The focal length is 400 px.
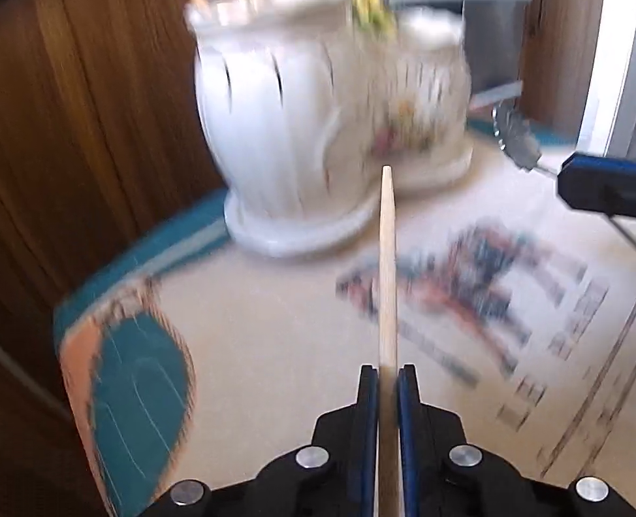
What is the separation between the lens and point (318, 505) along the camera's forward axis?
0.07m

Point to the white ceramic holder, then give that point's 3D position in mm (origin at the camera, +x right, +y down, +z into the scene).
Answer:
(318, 114), at (-1, -68, 184)

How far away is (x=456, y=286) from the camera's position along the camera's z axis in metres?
0.22

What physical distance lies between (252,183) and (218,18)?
0.322 feet

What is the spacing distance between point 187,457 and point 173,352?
2.43 inches

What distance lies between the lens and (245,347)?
20.6cm

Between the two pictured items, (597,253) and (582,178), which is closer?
(582,178)

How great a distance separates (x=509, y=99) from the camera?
72.1 cm

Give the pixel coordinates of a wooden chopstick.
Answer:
(387, 272)

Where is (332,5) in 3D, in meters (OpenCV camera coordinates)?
(0.002, -0.113, 0.155)

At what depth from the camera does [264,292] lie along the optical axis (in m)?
0.23

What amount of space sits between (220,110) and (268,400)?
0.15 meters

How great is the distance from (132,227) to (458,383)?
447 millimetres

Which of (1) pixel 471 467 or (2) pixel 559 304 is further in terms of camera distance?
(2) pixel 559 304

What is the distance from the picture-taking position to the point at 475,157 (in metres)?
0.31

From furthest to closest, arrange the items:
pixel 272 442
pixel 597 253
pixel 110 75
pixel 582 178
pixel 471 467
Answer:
pixel 110 75
pixel 597 253
pixel 272 442
pixel 582 178
pixel 471 467

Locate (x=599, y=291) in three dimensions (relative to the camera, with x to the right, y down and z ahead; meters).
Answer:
(0.166, 0.018, 0.196)

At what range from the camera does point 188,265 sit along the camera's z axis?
0.25m

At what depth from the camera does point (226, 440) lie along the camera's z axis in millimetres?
169
